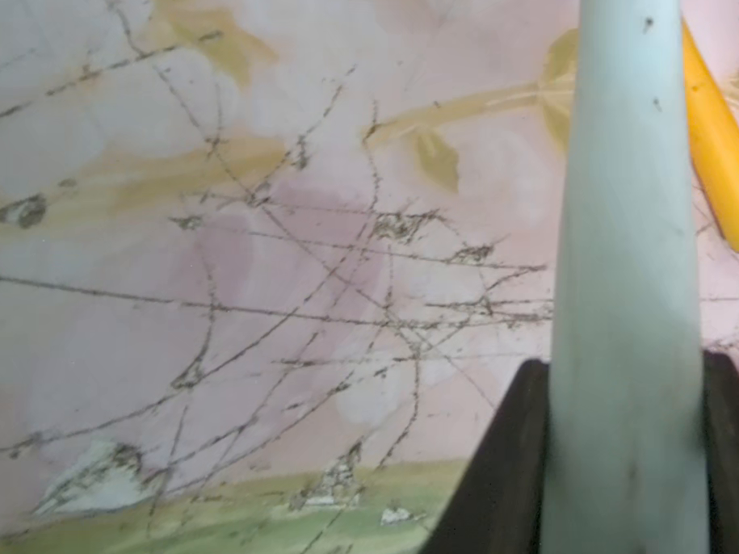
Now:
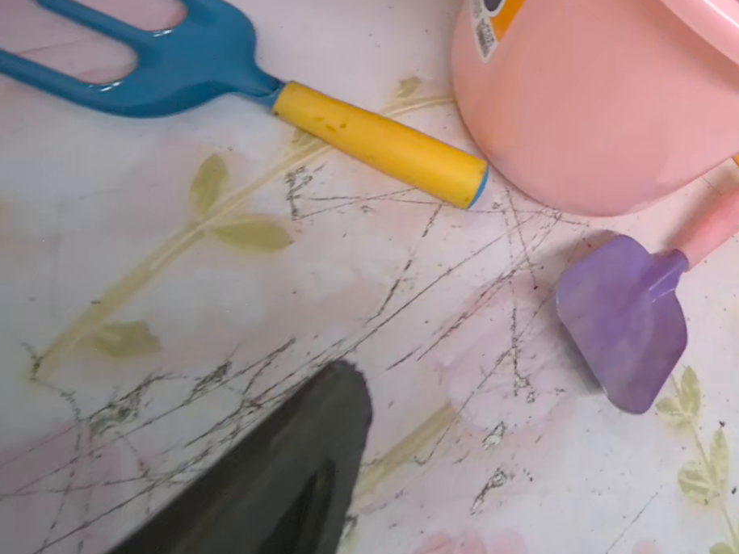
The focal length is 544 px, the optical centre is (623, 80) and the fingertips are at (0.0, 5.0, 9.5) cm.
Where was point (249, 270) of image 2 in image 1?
[548, 168]
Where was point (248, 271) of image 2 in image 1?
[547, 167]
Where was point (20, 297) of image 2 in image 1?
[393, 54]
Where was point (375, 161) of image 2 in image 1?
[694, 141]
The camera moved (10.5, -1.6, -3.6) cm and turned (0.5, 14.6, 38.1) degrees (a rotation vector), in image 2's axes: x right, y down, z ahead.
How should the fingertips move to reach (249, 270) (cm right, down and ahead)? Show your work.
Same point in image 1: (548, 168)
Lens distortion: small
Corrected for the turn = (548, 168) rotated by (-0.5, -14.6, -38.1) degrees = (487, 253)
Disparity in x = 487 - 249 = 238 px
Pixels from centre = 487 - 623 = -136 px
Depth = (focal length * move right - pixels from centre * move ahead) / disparity = (544 * 10.5 - (-136) * (-3.6)) / 238 = (5712 - 489.6) / 238 = 5222.4 / 238 = 21.9 cm
Right of the camera: about -15.0 cm
Down from the camera: about 7.2 cm
From the fingertips = (right, down, depth) - fingertips = (-15.0, 7.2, 21.9) - (0.0, 5.0, 9.5) = (-15.0, 2.2, 12.4) cm
Between the fingers? no
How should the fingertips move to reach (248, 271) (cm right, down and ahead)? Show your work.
Same point in image 1: (547, 167)
Lens distortion: small
Corrected for the turn = (547, 167) rotated by (-0.5, -14.6, -38.1) degrees = (486, 252)
Disparity in x = 486 - 248 = 238 px
Pixels from centre = 486 - 623 = -137 px
Depth = (focal length * move right - pixels from centre * move ahead) / disparity = (544 * 10.5 - (-137) * (-3.6)) / 238 = (5712 - 493.2) / 238 = 5218.8 / 238 = 21.9 cm
Right of the camera: about -15.1 cm
Down from the camera: about 7.2 cm
From the fingertips = (right, down, depth) - fingertips = (-15.1, 7.2, 21.9) - (0.0, 5.0, 9.5) = (-15.1, 2.2, 12.4) cm
Between the fingers? no
